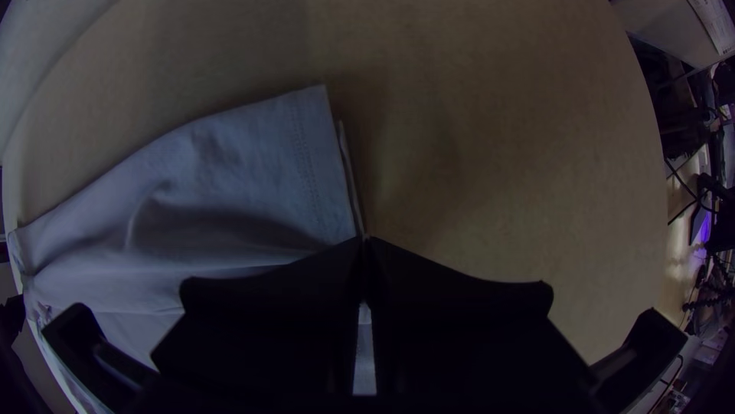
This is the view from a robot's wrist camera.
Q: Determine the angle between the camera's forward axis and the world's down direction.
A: 4 degrees
